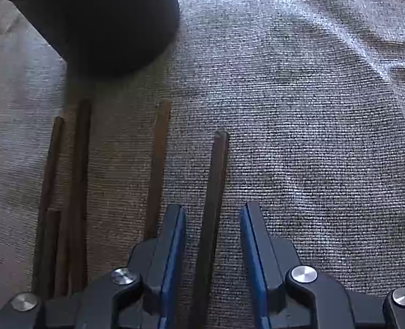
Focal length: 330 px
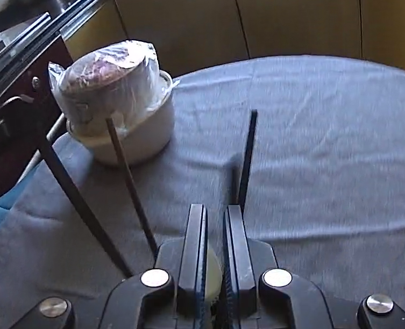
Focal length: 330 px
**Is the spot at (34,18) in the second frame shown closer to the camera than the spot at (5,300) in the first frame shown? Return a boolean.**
False

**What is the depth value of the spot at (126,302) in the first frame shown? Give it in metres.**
0.078 metres

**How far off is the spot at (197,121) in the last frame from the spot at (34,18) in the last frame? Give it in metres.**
0.646 metres

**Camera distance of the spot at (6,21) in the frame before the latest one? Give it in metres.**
0.226 metres

